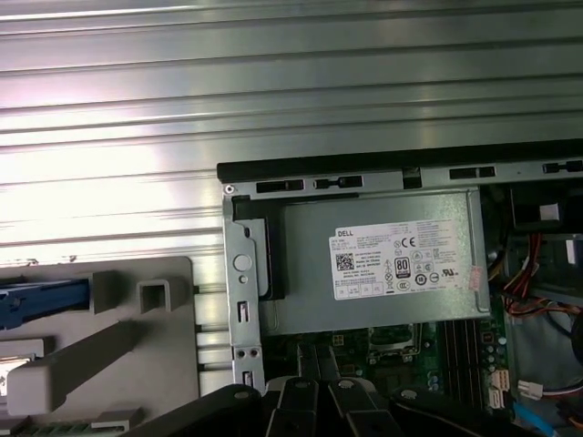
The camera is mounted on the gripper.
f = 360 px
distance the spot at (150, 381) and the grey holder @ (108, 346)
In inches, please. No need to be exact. It's about 3 inches.
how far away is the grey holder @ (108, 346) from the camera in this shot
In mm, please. I'd say 314 millimetres.
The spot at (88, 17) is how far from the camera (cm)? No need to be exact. The depth is 38 centimetres.
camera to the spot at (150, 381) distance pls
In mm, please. About 360 millimetres from the camera.
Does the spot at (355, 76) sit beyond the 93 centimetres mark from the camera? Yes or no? No
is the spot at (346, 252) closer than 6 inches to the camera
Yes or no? No
